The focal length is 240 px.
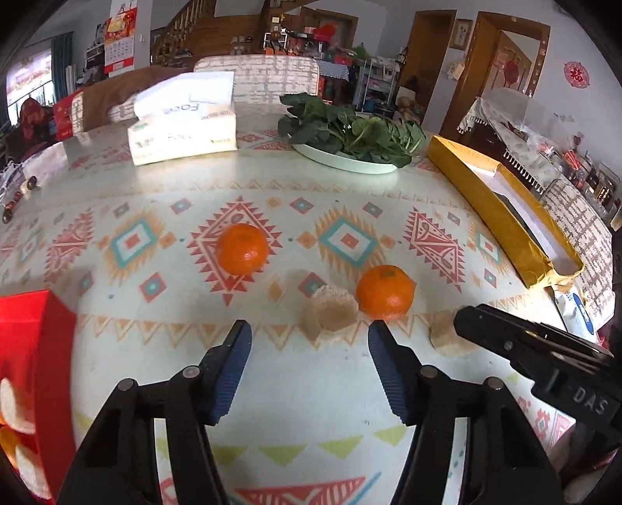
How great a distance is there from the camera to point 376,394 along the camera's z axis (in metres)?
0.118

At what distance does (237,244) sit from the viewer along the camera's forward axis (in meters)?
0.140

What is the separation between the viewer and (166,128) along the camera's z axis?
0.682 ft

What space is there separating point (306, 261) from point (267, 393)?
0.095 m

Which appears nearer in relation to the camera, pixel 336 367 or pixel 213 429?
pixel 213 429

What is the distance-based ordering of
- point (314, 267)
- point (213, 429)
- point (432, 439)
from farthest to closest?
point (314, 267), point (213, 429), point (432, 439)

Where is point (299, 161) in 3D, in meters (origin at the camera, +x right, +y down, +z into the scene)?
(-0.013, -0.122, 0.271)

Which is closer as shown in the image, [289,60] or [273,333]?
[273,333]

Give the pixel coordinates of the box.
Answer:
(35,349)

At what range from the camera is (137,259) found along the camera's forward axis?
0.149 metres

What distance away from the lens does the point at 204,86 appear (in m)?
0.214

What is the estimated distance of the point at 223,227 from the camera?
0.183 meters

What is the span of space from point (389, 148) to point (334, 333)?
22.5 centimetres

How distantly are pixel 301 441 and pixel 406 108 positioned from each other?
3615 millimetres

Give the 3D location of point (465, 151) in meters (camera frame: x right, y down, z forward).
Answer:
(0.313, -0.222, 0.370)

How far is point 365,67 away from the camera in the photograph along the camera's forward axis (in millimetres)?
2700

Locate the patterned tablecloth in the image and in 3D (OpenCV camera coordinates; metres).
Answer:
(311,186), at (0.001, -0.077, 0.237)

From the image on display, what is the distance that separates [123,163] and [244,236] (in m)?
0.270

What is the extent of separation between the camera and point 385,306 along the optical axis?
135 mm

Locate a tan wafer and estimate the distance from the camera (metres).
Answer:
(331, 315), 0.125 metres
